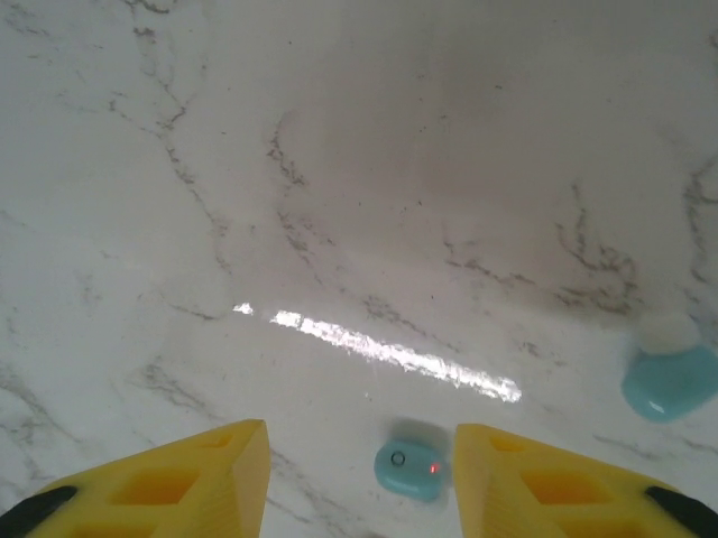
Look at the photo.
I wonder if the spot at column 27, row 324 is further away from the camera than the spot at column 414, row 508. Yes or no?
Yes.

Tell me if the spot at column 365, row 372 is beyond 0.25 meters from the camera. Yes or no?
No.

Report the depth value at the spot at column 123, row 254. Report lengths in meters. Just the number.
0.152

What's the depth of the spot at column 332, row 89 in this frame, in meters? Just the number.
0.112

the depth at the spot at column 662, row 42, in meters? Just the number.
0.089

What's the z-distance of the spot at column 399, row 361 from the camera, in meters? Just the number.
0.133

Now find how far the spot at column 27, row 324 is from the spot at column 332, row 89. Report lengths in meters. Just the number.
0.165

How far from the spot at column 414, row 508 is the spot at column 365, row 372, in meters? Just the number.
0.055

